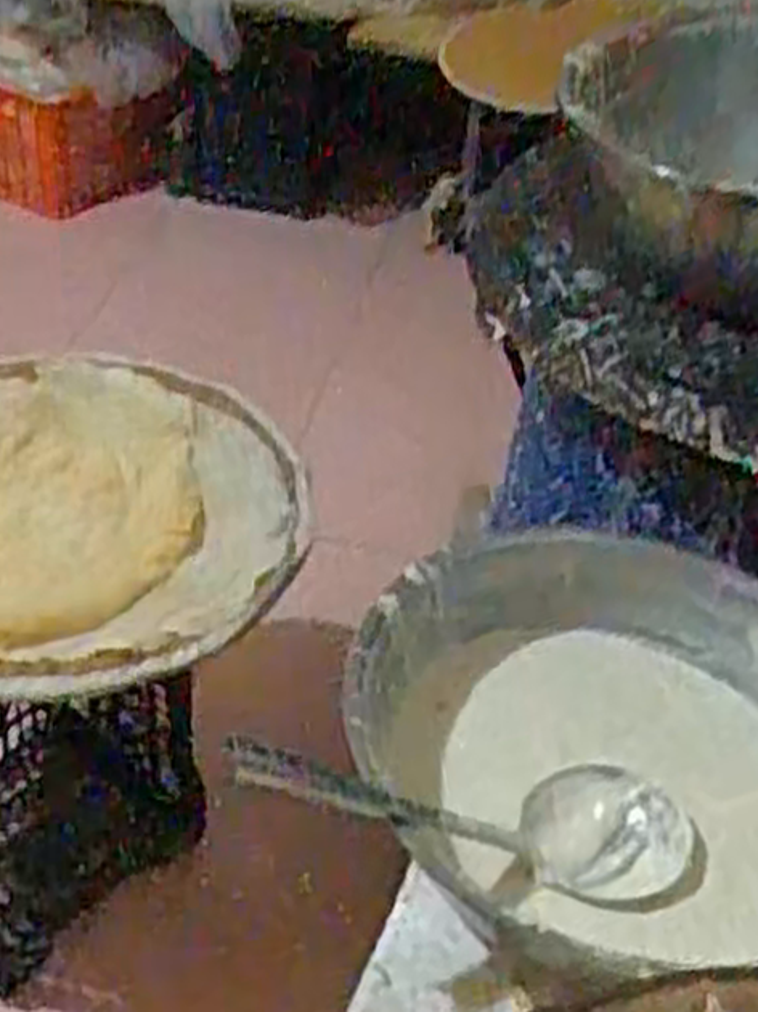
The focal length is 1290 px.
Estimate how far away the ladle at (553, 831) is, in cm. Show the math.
Endpoints: (238, 782), (689, 819)
Real size ≈ 29.6 cm
Size in pixels = √((689 − 238)² + (819 − 782)²) = 453 px
Depth = focal length × real size / size in pixels = 1290 × 29.6 / 453 = 84.3 cm
